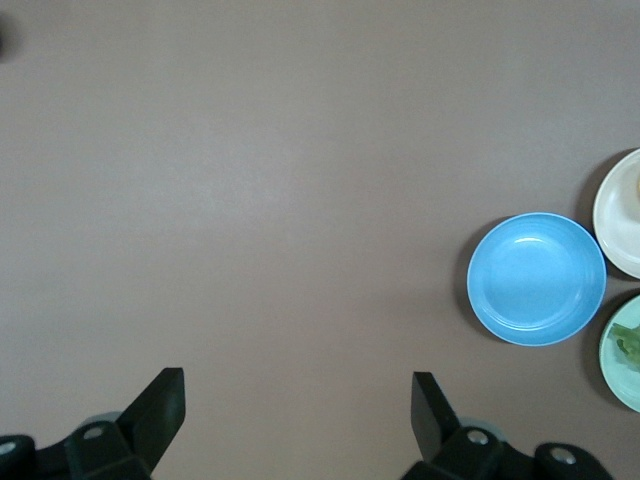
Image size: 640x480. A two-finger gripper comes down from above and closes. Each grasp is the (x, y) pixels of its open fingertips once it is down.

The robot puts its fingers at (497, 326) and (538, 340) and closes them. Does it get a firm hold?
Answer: No

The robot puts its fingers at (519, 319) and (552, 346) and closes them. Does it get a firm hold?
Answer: No

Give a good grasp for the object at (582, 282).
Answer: [[535, 354], [536, 311]]

